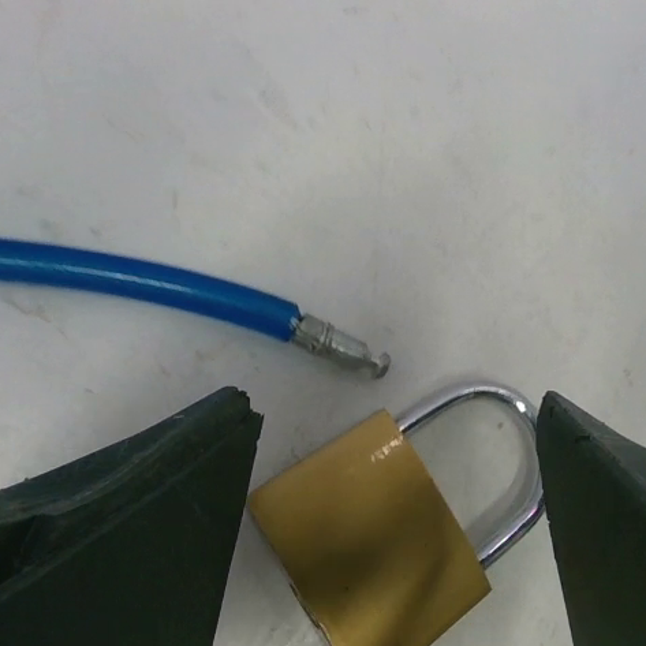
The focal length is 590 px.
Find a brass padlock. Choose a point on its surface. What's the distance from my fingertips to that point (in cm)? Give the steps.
Where the fingertips would meet: at (390, 402), depth ≈ 14.9 cm
Brass padlock: at (355, 519), depth ≈ 17.1 cm
Ahead = object depth - fingertip depth = 17.1 - 14.9 = 2.2 cm
Right of the fingertips ≈ -1.1 cm
Down from the fingertips ≈ 3.7 cm
Straight-line distance = √(ahead² + right² + down²) = √(2.2² + (-1.1)² + 3.7²) = 4.4 cm
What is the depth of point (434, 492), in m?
0.182
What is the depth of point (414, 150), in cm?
22.5
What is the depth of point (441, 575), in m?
0.178
